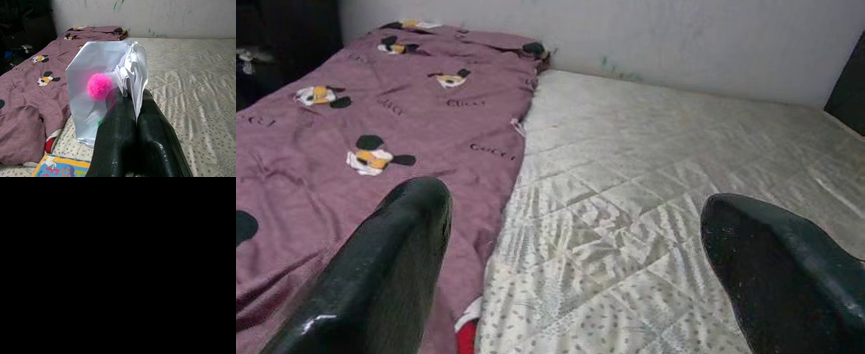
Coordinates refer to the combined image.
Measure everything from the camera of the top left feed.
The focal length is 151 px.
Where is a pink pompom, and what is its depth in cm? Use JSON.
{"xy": [99, 86], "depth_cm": 10.9}
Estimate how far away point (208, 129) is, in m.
0.53
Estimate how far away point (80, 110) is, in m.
0.11
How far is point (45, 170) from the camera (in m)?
0.45
